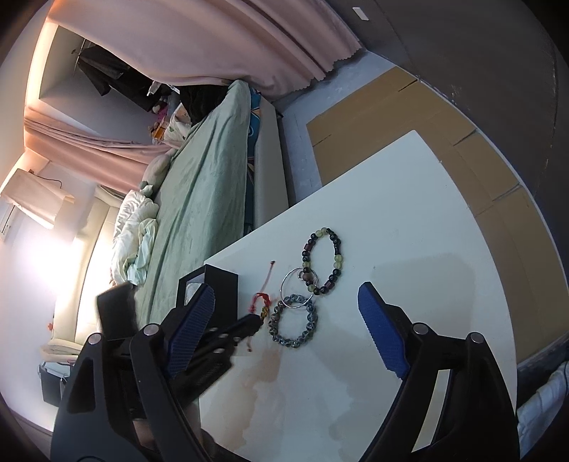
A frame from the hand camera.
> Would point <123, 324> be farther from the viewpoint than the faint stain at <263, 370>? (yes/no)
No.
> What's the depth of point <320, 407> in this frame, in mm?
Roughly 163 millimeters.
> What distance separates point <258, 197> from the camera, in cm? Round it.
Roughly 75 centimeters.
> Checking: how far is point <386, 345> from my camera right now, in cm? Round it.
Roughly 7 centimeters.
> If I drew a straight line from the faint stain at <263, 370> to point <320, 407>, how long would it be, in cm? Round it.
Roughly 9 centimeters.
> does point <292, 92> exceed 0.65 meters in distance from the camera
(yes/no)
Yes.
